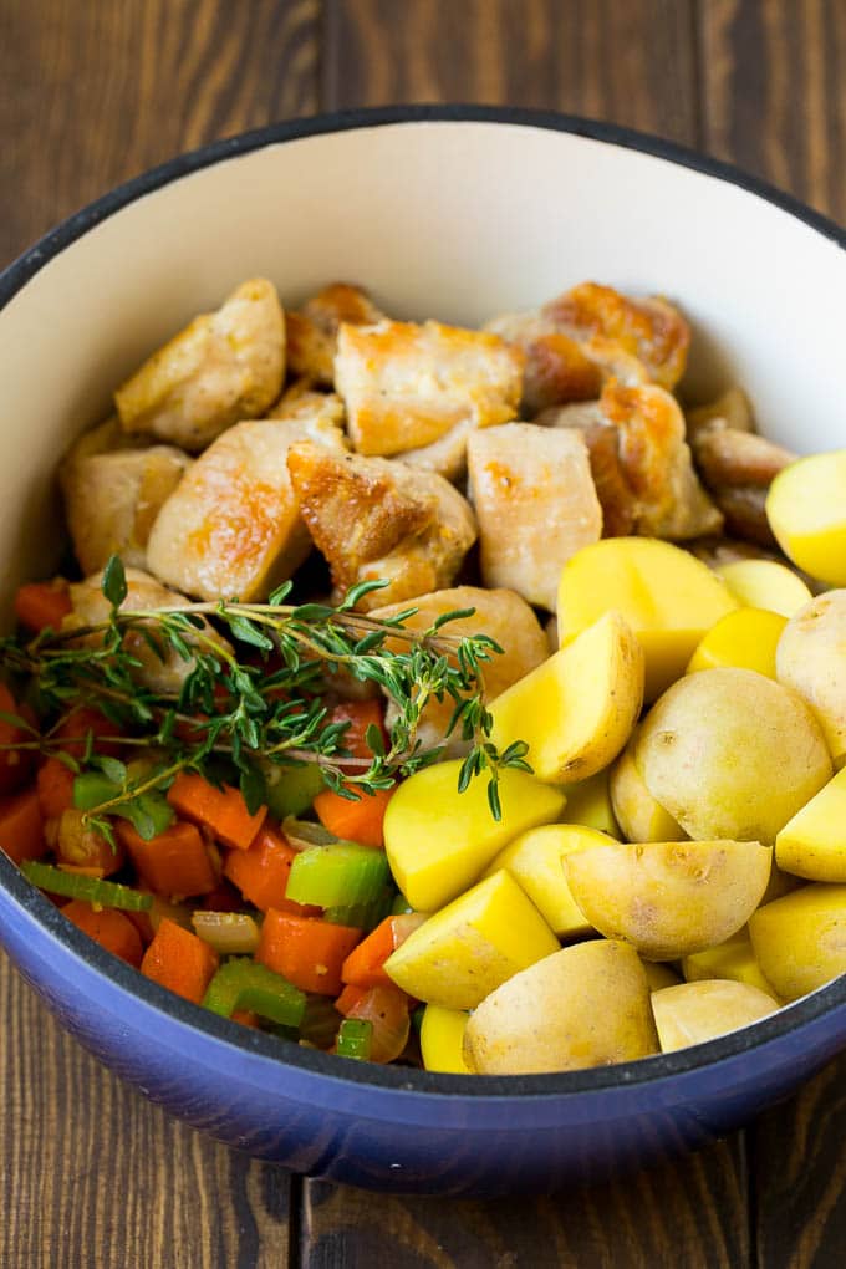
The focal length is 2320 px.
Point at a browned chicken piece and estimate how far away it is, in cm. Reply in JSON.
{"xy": [239, 513], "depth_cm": 56.4}
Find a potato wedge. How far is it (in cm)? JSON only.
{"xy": [669, 892], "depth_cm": 48.5}
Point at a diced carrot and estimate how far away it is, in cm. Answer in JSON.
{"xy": [306, 951], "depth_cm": 53.2}
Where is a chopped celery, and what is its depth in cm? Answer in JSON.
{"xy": [85, 887], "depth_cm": 53.2}
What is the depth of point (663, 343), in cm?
61.4
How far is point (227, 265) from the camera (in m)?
0.62
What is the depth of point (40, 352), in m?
0.58
